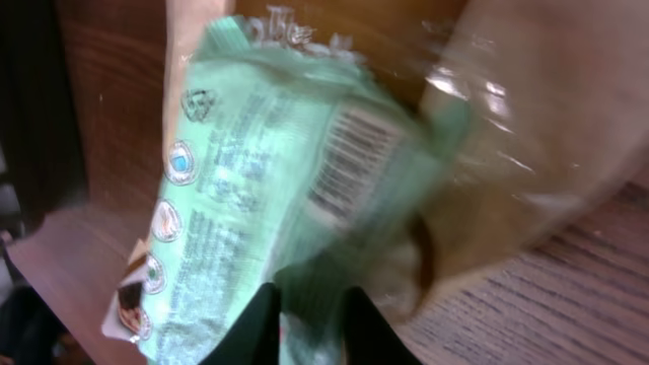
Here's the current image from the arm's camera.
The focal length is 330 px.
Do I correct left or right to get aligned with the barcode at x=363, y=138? Right.
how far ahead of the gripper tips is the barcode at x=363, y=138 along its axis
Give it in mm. Roughly 6 mm.
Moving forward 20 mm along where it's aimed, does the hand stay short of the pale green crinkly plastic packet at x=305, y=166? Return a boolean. False
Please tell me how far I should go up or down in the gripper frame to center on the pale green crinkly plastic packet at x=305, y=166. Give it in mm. Up 38 mm.
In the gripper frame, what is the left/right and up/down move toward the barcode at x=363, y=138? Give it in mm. Right 10 mm / up 47 mm.
